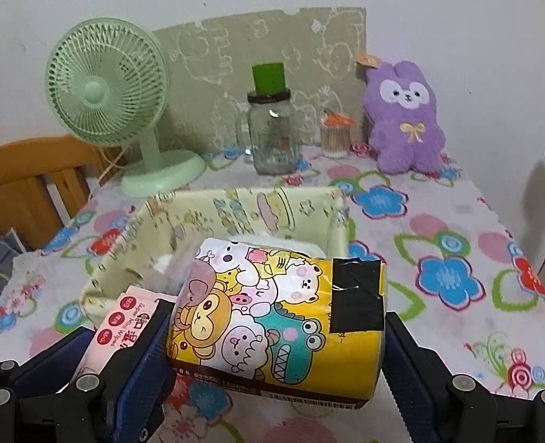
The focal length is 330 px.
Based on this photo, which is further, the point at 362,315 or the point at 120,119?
the point at 120,119

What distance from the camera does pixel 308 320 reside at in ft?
0.322

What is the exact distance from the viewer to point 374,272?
10.8 centimetres

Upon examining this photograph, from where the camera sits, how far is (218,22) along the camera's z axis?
0.534m

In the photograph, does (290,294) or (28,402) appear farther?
(290,294)

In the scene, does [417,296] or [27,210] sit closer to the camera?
[417,296]

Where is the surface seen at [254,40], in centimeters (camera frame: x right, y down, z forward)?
(-3.5, -34.3, 55.0)

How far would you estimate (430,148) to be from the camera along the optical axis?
48.5 centimetres

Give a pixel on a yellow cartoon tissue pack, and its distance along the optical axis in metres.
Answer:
[278, 320], 0.100 metres

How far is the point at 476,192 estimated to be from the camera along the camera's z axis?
442 mm

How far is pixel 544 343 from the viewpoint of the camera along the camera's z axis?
21.5 cm

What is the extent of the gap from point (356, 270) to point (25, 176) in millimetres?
953

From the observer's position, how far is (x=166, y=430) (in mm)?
210

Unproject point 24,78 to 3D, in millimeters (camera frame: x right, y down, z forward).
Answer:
(-622, -366, 588)

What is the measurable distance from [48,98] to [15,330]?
1.177ft

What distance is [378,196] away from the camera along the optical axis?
459 millimetres

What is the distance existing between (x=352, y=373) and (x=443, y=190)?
454 mm

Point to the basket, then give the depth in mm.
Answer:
(124,261), 262 mm

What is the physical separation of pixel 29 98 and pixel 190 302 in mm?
850
